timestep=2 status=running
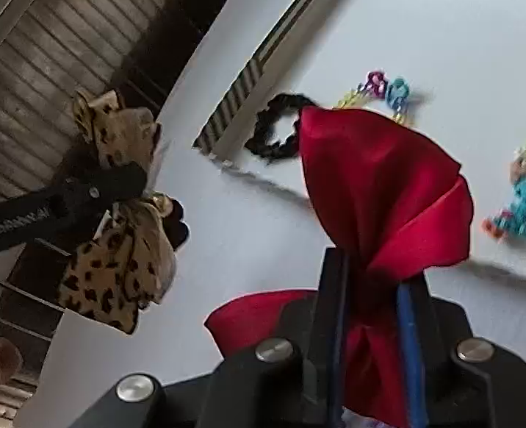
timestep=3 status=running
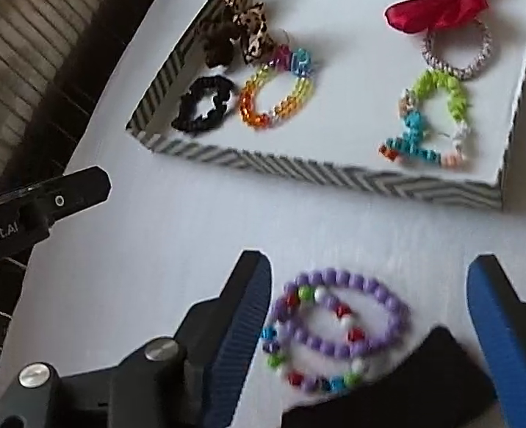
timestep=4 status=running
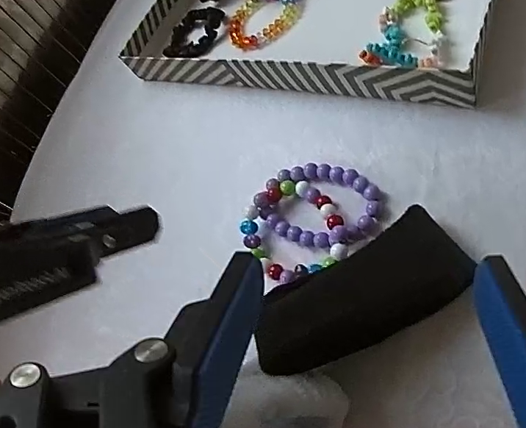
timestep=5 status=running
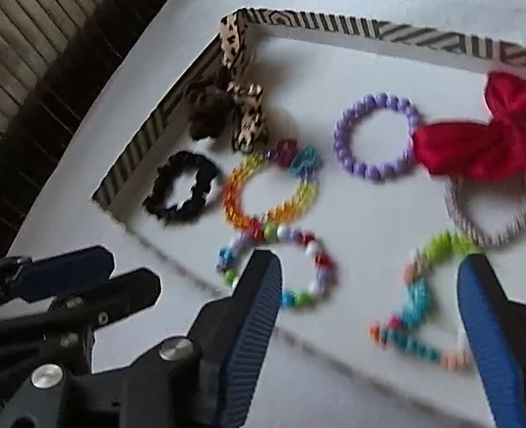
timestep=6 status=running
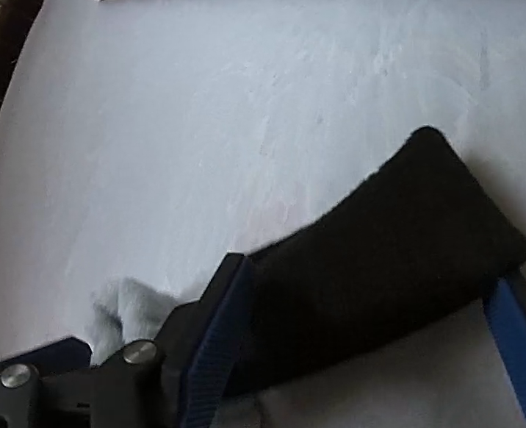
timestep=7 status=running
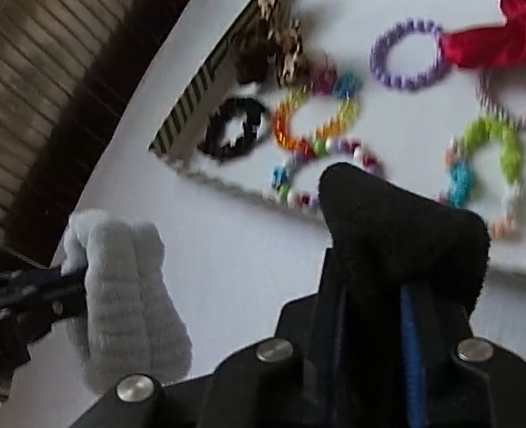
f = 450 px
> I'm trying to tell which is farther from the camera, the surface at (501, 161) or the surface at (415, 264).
the surface at (501, 161)
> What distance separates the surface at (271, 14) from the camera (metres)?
approx. 0.377 meters
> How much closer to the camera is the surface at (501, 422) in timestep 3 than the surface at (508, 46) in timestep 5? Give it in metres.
0.064 meters
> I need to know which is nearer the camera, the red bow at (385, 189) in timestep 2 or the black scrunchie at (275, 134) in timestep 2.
the red bow
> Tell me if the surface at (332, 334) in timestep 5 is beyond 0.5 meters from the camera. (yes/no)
no
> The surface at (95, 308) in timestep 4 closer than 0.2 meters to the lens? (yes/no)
no
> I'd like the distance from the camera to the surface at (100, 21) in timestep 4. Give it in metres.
approx. 0.646 meters
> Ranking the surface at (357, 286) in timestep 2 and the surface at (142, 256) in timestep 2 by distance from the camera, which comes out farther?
the surface at (142, 256) in timestep 2
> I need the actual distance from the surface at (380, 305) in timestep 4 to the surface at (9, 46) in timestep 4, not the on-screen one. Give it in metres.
approx. 0.594 meters
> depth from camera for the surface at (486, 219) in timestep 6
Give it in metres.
approx. 0.113 meters
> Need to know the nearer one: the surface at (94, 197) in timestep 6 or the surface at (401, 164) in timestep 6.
the surface at (401, 164) in timestep 6
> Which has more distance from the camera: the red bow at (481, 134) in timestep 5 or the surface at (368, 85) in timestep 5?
the surface at (368, 85) in timestep 5
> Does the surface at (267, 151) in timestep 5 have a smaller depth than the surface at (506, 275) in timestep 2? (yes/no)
no
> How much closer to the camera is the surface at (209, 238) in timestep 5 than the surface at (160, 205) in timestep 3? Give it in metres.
0.057 meters
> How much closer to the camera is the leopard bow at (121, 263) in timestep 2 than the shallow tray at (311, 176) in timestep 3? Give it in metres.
0.084 meters
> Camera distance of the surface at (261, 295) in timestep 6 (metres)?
approx. 0.139 meters
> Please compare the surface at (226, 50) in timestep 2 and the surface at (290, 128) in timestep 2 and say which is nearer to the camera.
the surface at (290, 128) in timestep 2
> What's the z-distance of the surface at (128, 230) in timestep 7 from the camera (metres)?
approx. 0.185 meters
